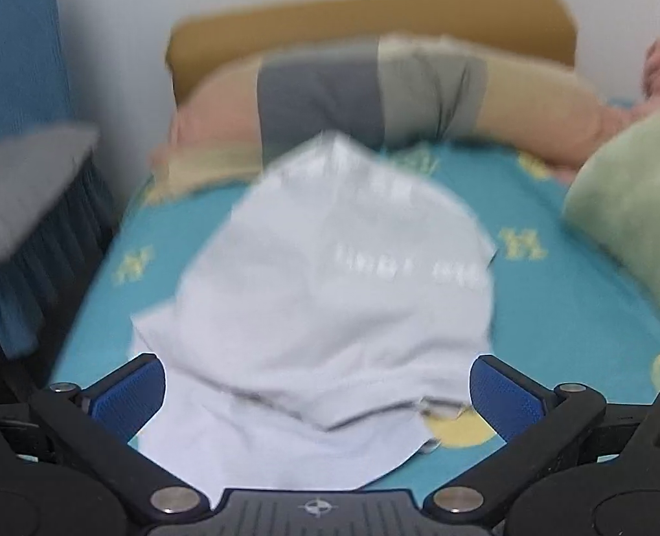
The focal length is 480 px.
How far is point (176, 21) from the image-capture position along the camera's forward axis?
104.9 cm

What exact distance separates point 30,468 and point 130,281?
19.42 inches

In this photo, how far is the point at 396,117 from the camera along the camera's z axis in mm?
697

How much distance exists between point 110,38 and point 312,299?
1.11 meters

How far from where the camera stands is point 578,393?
93 mm

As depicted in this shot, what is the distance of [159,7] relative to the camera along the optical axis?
102.7cm

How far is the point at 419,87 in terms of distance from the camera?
2.239 feet

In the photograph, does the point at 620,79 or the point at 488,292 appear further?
the point at 620,79

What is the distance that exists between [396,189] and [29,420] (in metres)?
0.39

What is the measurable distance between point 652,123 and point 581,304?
209mm

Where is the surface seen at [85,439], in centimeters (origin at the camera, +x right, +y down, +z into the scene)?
(-4.3, 3.1, 7.4)

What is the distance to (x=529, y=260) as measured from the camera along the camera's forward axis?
0.47 meters

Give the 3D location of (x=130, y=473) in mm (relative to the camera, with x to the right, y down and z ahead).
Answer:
(-31, 33, 66)

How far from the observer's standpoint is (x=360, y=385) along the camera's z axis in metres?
0.33

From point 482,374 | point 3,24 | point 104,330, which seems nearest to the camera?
point 482,374

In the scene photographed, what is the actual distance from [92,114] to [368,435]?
1.25 metres

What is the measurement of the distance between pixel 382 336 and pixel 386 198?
0.453 feet

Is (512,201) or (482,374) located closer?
(482,374)

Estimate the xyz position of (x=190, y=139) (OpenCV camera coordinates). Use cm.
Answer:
(-22.1, -20.2, 72.4)

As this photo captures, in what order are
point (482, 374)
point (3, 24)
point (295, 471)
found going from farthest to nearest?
point (3, 24), point (295, 471), point (482, 374)

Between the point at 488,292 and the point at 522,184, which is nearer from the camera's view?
the point at 488,292

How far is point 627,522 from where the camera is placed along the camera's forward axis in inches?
1.96

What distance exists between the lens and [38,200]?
2.411 feet
